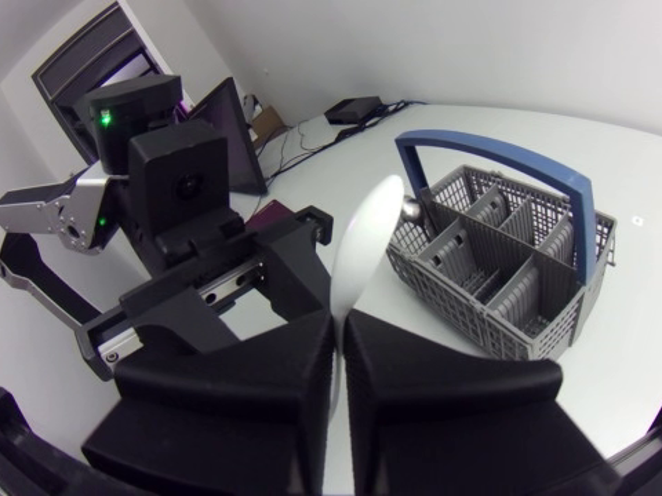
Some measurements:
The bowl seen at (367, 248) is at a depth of 0.092 meters.
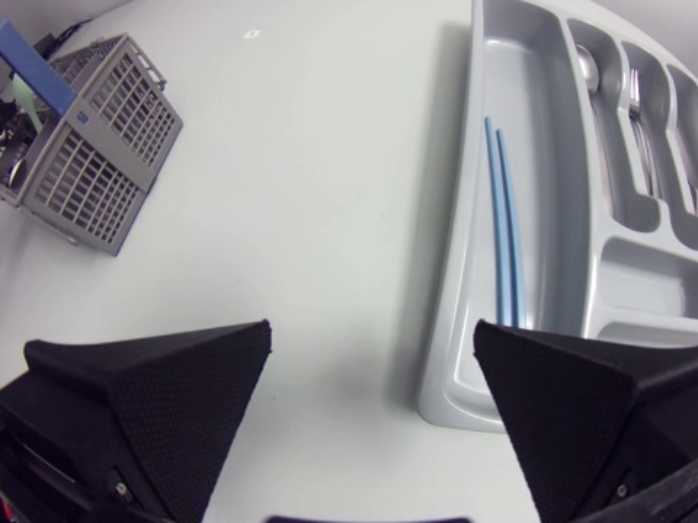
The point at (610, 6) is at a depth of 0.298 meters.
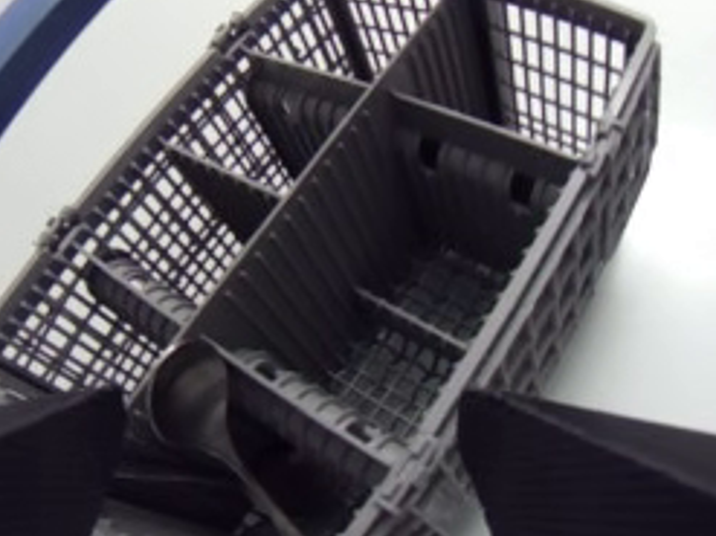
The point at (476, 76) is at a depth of 0.259 meters.
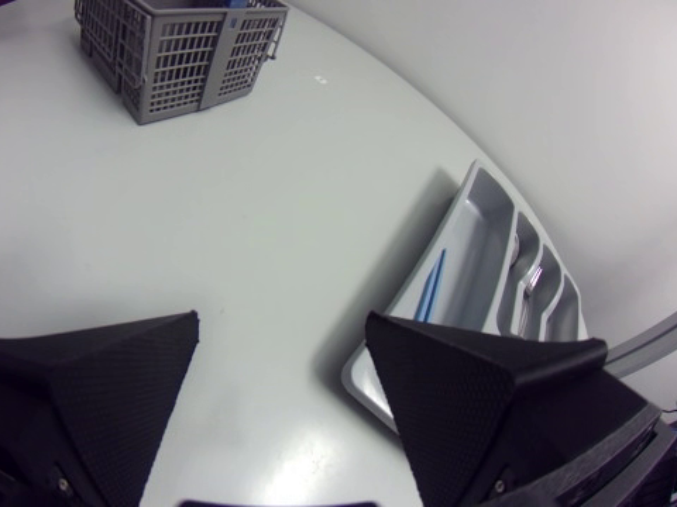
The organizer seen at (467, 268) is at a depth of 0.360 meters.
